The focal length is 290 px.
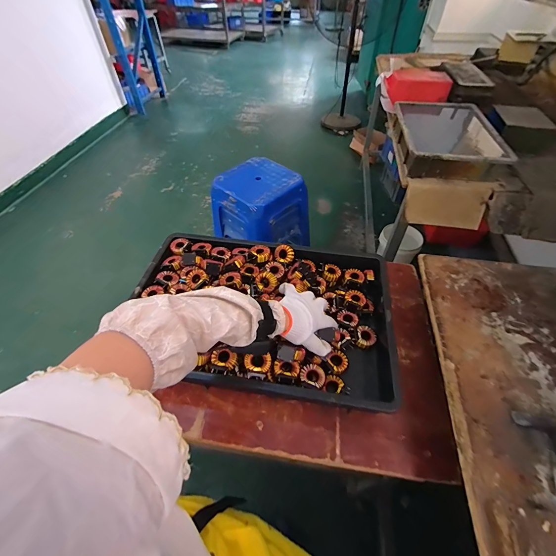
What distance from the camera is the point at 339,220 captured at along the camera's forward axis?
2.02m

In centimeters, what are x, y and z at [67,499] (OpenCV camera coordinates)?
(-9.3, 9.8, 12.6)

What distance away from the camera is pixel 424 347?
61.8cm

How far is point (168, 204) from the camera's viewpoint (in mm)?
2230

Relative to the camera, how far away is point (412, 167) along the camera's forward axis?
883 millimetres

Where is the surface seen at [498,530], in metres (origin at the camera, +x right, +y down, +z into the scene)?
(0.267, 0.305, 0.345)

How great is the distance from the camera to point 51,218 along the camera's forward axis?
78.41 inches

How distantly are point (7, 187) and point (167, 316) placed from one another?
2.63 m

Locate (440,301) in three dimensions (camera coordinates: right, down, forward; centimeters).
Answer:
(33.6, 4.8, 59.0)

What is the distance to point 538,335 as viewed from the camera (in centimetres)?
53.8

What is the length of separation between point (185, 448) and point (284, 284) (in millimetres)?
446

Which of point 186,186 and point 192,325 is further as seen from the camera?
point 186,186

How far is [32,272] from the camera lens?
1843 mm

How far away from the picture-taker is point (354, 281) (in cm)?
68.6

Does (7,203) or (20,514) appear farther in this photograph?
(7,203)

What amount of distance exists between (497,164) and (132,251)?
6.751ft

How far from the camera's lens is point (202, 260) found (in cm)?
67.5

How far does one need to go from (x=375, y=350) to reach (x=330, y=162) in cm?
246.3

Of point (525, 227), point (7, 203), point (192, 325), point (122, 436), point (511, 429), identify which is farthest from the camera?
point (7, 203)

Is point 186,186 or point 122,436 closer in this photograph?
point 122,436

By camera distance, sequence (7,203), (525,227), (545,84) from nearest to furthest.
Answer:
1. (525,227)
2. (545,84)
3. (7,203)

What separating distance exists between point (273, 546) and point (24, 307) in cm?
209.5

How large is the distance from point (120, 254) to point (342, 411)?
195.5 cm
